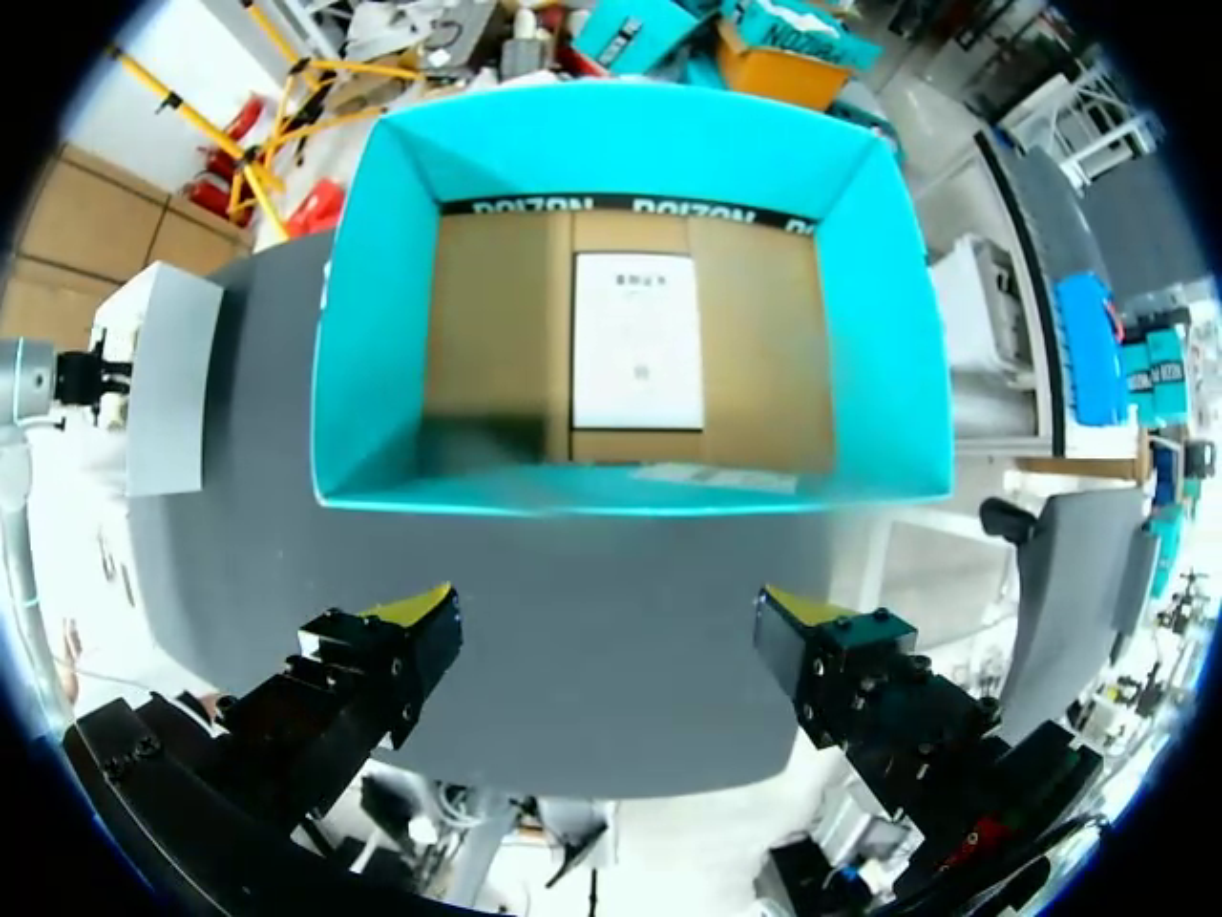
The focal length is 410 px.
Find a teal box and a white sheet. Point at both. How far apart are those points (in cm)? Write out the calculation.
Teal box: pixel (365, 344), depth ≈ 24.0 cm
White sheet: pixel (634, 342), depth ≈ 34.5 cm
Difference in the image plane ≈ 19.5 cm
Depth difference = 34.5 - 24.0 = 10.5 cm
Distance = sqrt(difference in the image plane^2 + depth difference^2) = sqrt(19.5^2 + 10.5^2) = 22.1 cm
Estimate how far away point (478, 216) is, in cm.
33.8
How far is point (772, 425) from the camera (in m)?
0.34
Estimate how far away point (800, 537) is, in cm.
35.0
